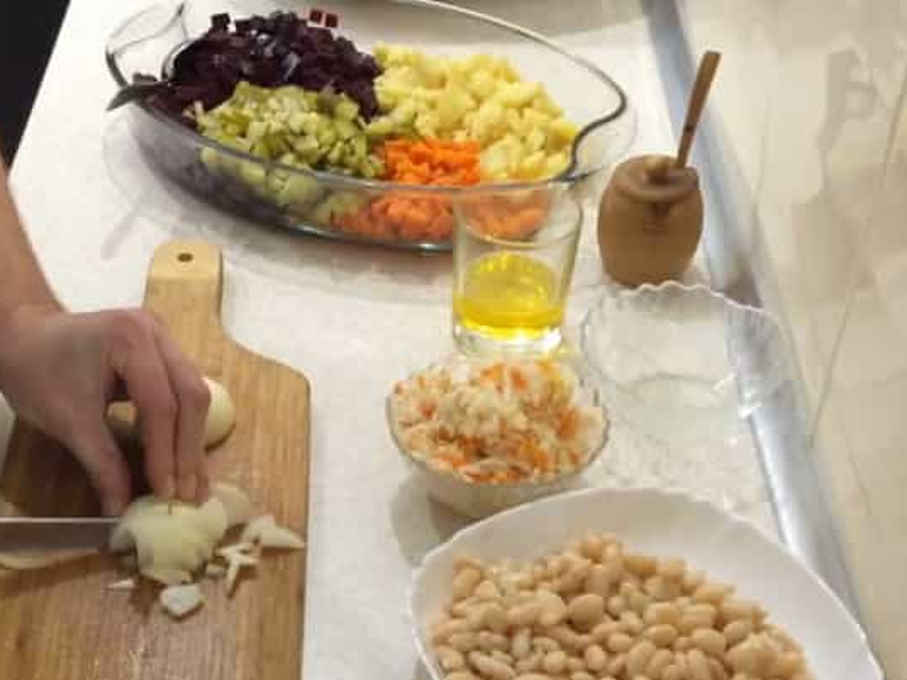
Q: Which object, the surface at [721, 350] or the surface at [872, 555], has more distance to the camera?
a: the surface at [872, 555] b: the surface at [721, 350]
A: b: the surface at [721, 350]
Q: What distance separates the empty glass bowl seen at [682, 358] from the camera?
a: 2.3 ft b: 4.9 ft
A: b: 4.9 ft
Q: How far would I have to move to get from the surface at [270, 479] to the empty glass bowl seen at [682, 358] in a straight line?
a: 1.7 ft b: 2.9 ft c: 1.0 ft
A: c: 1.0 ft
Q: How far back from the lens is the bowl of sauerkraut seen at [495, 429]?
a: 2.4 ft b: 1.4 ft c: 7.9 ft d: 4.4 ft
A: d: 4.4 ft
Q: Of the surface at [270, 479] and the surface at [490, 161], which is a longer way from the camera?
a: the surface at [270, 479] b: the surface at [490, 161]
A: b: the surface at [490, 161]
